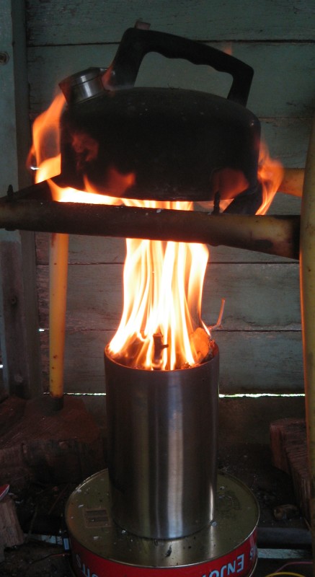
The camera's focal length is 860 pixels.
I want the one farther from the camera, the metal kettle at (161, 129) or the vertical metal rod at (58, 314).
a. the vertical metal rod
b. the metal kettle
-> a
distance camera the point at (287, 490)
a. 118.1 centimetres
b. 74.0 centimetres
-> a
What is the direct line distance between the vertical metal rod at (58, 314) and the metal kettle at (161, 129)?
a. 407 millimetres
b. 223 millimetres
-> a
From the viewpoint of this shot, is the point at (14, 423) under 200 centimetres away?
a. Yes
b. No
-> a
